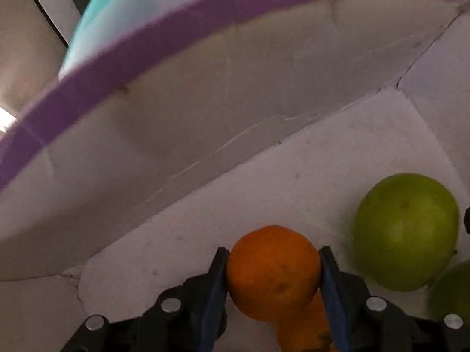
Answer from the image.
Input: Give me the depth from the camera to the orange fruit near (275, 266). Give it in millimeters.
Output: 96 millimeters
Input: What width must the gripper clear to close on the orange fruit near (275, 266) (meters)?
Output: 0.039 meters
